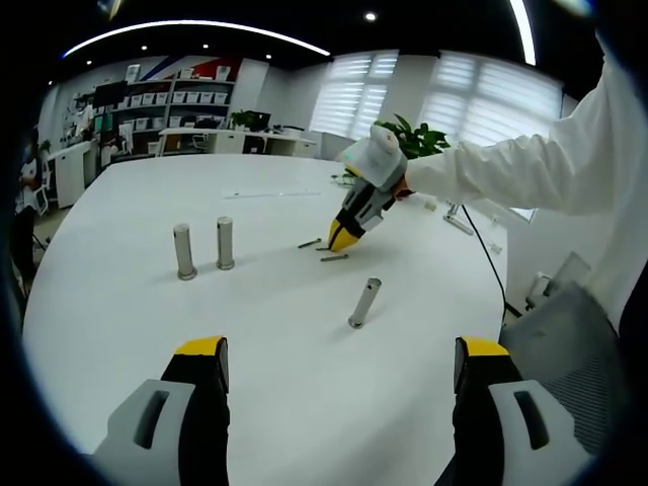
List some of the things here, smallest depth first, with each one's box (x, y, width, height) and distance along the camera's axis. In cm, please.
1. silver metal cylinder: [173, 224, 24, 56]; 20.6 cm
2. silver metal cylinder: [348, 277, 34, 52]; 22.4 cm
3. silver metal cylinder: [217, 217, 18, 53]; 24.2 cm
4. green potted plant: [375, 113, 75, 47]; 78.4 cm
5. white desk: [158, 128, 159, 30]; 219.6 cm
6. white cabinet: [214, 133, 31, 21]; 227.4 cm
7. green potted plant: [231, 110, 22, 20]; 260.6 cm
8. white window blind: [310, 51, 88, 89]; 296.9 cm
9. white cabinet: [293, 141, 24, 17]; 302.2 cm
10. computer monitor: [248, 110, 22, 22]; 303.3 cm

